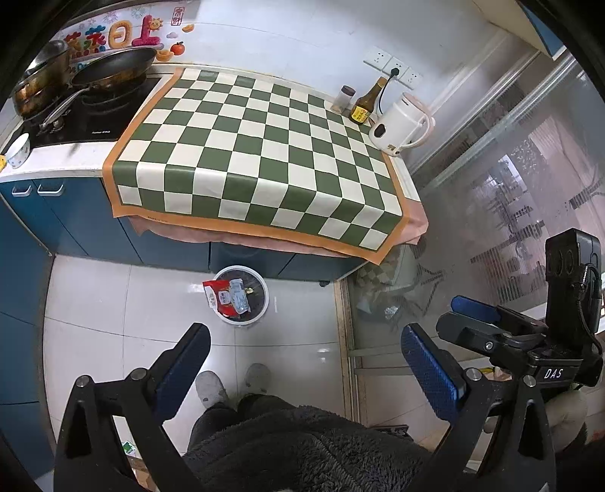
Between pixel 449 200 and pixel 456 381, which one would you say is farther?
pixel 449 200

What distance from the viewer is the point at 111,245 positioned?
71.9 centimetres

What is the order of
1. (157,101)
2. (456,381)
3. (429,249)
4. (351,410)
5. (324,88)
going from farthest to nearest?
1. (351,410)
2. (429,249)
3. (324,88)
4. (157,101)
5. (456,381)

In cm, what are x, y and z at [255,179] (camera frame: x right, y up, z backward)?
(-10.9, 17.5, -50.5)

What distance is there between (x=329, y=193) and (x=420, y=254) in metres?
0.587

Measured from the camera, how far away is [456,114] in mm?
645

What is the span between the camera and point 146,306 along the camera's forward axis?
0.921 metres

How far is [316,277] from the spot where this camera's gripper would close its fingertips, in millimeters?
1121

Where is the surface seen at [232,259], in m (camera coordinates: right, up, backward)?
(-0.295, -0.012, -0.935)

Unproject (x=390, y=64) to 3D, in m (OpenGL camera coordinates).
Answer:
(0.342, 0.753, -0.635)

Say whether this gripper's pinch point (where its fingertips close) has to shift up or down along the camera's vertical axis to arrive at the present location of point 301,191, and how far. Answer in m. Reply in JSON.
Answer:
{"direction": "up", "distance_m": 0.191}

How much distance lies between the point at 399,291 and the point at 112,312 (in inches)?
55.75

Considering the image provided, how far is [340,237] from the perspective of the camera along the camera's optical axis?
2.355ft

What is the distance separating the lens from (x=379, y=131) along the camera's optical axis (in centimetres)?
74.9

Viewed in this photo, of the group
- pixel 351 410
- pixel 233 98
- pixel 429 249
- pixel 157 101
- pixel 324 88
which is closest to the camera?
pixel 157 101

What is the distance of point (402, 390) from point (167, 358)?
5.214 feet

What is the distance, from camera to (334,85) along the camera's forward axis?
0.749 meters

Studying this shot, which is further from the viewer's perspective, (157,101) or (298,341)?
(298,341)

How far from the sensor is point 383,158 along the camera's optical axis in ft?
2.558

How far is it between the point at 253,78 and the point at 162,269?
0.977m

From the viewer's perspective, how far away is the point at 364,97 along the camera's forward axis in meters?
0.727

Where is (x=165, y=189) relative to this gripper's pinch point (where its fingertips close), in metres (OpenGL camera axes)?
(-0.325, 0.193, -0.332)

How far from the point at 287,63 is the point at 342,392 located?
62.68 inches

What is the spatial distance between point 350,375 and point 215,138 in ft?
4.270

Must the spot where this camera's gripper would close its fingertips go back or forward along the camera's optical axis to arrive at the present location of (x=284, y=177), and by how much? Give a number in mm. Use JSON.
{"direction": "forward", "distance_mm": 407}

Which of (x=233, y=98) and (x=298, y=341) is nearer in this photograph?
(x=233, y=98)

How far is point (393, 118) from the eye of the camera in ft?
2.249
